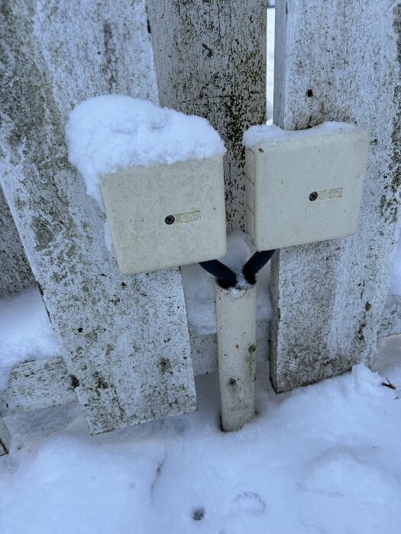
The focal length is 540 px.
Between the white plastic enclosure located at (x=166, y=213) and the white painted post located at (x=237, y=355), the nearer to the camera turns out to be the white plastic enclosure.
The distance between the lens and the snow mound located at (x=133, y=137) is 41.2 cm.
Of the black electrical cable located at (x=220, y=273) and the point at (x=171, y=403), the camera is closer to the black electrical cable located at (x=220, y=273).
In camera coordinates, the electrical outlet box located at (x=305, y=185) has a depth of 45.6 cm.
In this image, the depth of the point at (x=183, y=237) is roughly 44.1 cm.
